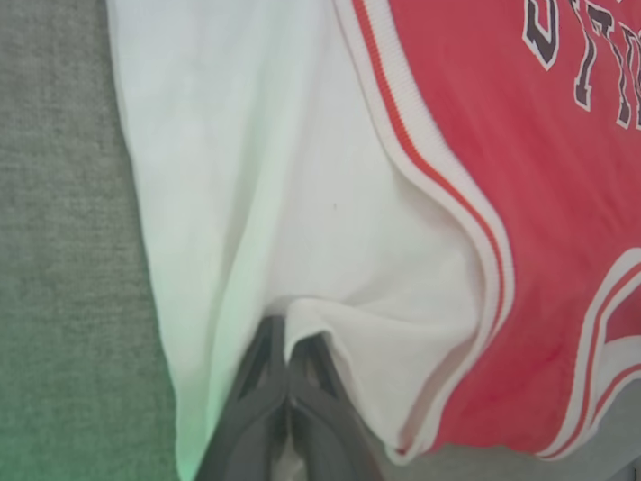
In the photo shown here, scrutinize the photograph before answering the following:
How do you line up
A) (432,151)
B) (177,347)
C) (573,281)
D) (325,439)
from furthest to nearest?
(573,281) → (432,151) → (177,347) → (325,439)

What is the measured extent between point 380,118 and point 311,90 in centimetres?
2.4

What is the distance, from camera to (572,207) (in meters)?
0.175

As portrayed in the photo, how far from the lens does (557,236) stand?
0.165m

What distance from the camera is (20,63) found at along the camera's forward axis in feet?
0.263

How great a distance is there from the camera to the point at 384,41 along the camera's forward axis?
12.7 centimetres

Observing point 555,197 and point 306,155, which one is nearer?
point 306,155

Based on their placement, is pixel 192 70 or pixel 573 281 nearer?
pixel 192 70

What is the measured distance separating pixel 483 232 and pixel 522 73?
71mm

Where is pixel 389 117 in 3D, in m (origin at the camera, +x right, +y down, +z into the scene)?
(0.019, -0.034, 0.126)

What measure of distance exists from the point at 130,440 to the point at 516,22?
0.186m

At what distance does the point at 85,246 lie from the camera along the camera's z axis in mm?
83

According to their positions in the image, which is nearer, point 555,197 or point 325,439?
point 325,439

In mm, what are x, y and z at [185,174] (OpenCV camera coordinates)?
(-28, -14, 92)

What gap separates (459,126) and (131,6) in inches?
3.81

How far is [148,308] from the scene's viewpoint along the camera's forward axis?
0.288 feet

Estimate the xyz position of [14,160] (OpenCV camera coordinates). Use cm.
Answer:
(-5.6, -1.5, 7.8)

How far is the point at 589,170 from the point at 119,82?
0.594 ft

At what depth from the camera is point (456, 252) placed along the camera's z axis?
0.134m

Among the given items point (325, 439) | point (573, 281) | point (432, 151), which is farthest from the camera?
point (573, 281)

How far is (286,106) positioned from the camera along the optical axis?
0.105m

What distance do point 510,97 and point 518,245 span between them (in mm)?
53

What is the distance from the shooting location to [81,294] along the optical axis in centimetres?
8.2
